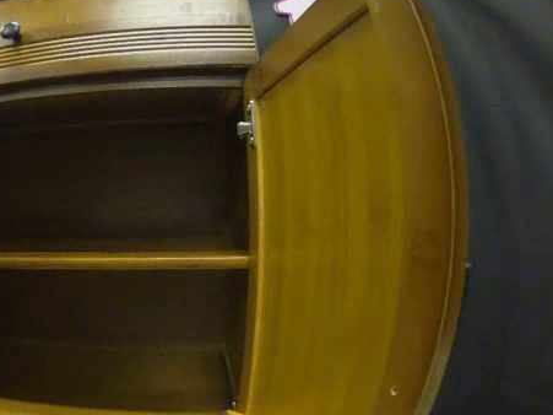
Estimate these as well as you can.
A string stretched from pixel column 342, row 53 to pixel column 144, row 338 would measure seventy-six centimetres.
distance from pixel column 384, row 79 to pixel column 98, row 34 is roughly thirty-five centimetres
Pixel column 117, row 313 has a depth from the camera of seventy-six centimetres.
When pixel column 402, row 370 and pixel column 342, row 53 are compared by camera distance, the farther is pixel column 342, row 53.
The distance from the camera to pixel column 384, row 79 is nineteen centimetres.
